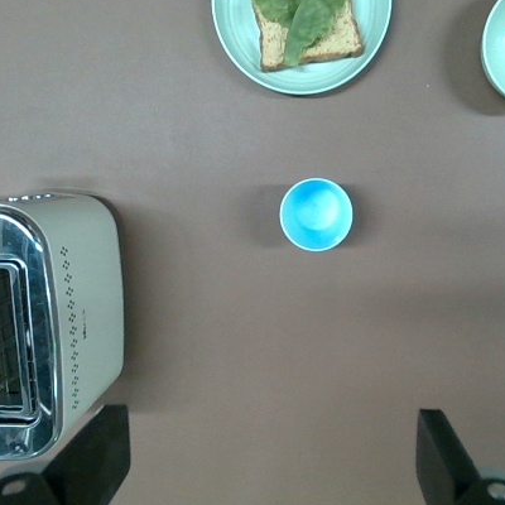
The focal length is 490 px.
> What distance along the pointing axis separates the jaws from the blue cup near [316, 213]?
approximately 0.434 m
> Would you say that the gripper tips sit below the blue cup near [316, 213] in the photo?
yes
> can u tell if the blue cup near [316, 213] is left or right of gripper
right
